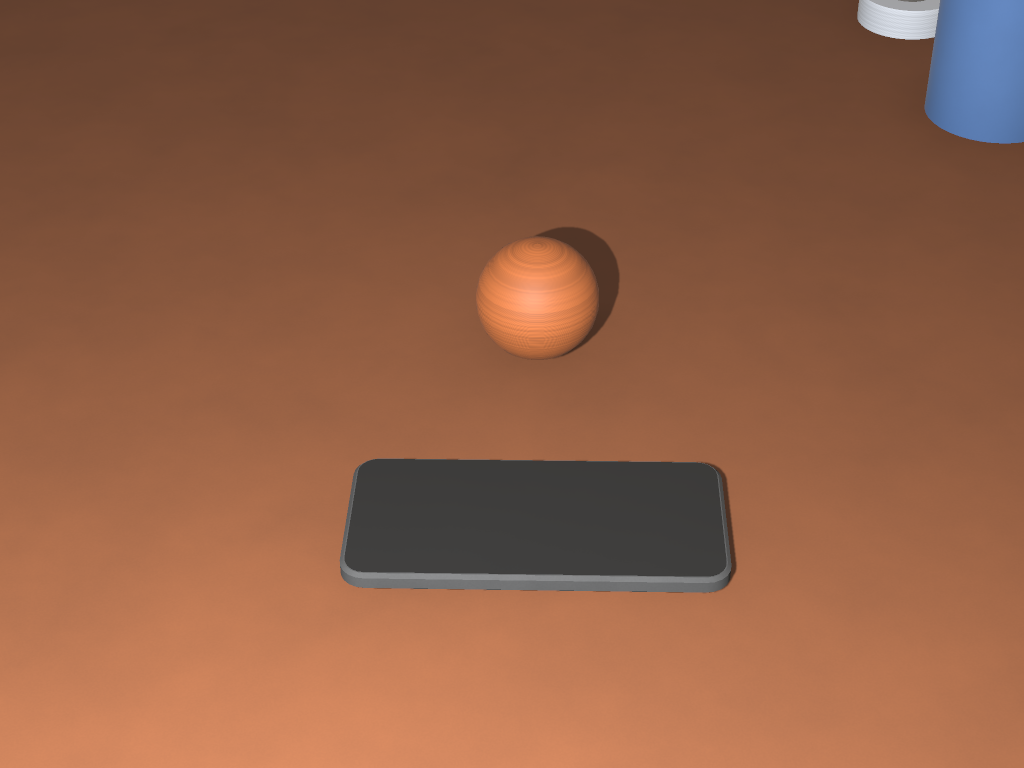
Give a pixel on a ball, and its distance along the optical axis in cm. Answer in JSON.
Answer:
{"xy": [537, 298], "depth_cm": 76.4}

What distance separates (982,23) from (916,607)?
0.400m

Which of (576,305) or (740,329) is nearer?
(576,305)

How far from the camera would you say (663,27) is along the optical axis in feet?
3.595

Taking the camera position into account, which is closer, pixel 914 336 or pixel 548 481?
pixel 548 481

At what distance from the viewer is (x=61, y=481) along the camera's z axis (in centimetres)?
73.2

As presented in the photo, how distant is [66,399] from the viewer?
0.780m

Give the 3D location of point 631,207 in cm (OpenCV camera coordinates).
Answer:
(6.3, -9.4, 91.4)

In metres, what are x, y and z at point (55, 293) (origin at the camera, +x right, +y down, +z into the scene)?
(-0.225, -0.045, 0.851)

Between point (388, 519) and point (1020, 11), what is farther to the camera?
point (1020, 11)

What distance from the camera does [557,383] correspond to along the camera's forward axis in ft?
2.581

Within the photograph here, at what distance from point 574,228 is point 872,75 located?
0.255 m

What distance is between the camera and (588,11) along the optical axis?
111.7 centimetres

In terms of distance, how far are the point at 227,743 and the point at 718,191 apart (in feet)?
1.456

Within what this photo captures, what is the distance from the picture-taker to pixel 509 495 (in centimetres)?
71.0

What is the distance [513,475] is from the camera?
72.0 centimetres

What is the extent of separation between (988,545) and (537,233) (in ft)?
0.994

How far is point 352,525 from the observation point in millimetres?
695
